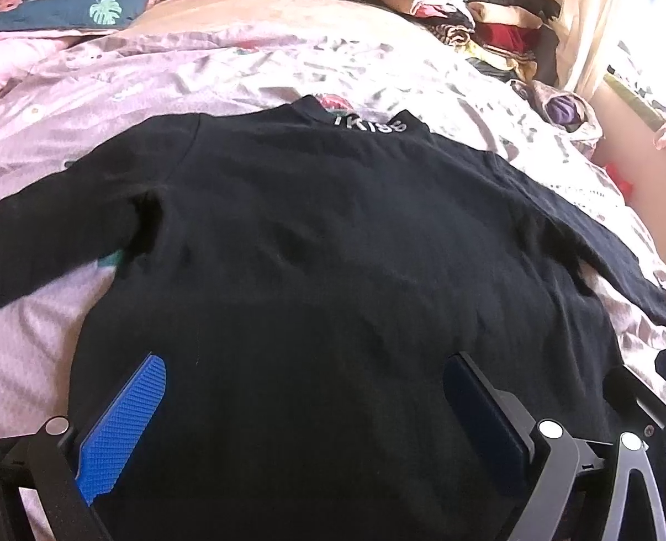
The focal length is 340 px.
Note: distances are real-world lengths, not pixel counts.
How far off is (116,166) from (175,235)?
0.110m

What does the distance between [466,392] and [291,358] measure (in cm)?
10.7

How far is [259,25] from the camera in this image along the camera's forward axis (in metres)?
0.519

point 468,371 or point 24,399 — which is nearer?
point 468,371

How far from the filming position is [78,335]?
0.511 ft

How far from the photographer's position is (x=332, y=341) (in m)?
0.191

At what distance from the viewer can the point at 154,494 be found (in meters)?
0.124

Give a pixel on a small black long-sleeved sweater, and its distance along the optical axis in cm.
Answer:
(302, 254), 23.9 cm

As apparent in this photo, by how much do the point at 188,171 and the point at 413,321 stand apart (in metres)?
0.213

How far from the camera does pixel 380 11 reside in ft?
4.053

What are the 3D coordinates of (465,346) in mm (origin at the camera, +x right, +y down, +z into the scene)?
(88, 50, 210)

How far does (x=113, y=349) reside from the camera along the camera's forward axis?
0.152m

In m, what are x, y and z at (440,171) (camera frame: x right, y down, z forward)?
(0.116, -0.103, 0.340)

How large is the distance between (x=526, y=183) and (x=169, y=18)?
107.5cm

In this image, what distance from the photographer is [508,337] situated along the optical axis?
0.221m

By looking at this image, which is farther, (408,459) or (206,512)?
(408,459)

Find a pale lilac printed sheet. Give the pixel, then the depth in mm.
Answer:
(25, 330), 147 mm

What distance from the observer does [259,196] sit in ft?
0.870

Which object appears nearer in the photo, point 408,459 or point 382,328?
point 408,459
